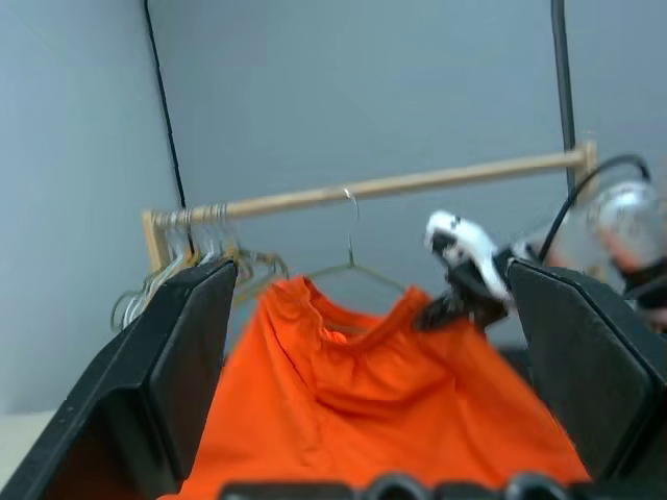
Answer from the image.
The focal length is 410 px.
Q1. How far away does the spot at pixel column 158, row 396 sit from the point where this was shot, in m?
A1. 0.06m

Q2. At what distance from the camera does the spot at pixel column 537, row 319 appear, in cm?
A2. 9cm

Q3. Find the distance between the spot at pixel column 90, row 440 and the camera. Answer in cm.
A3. 6cm

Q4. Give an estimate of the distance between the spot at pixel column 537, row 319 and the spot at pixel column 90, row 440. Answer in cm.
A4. 9cm

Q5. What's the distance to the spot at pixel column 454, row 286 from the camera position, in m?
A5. 0.40m

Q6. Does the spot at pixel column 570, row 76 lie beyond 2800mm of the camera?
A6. no

